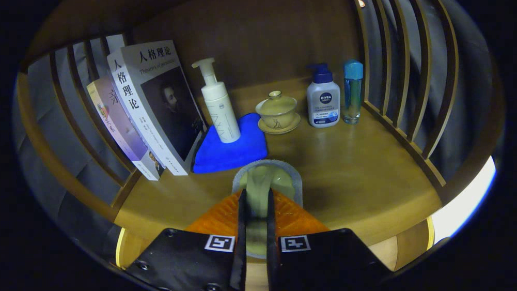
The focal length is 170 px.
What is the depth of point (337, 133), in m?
0.30
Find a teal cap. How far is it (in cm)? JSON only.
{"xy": [354, 70], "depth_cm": 24.0}
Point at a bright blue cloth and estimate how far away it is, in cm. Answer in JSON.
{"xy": [221, 156], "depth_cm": 27.5}
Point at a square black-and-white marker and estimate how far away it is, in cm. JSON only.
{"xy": [221, 243], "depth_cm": 5.7}
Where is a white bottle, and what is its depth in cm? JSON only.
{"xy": [324, 93], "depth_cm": 27.4}
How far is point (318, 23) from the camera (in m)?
0.27
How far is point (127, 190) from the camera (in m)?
0.23
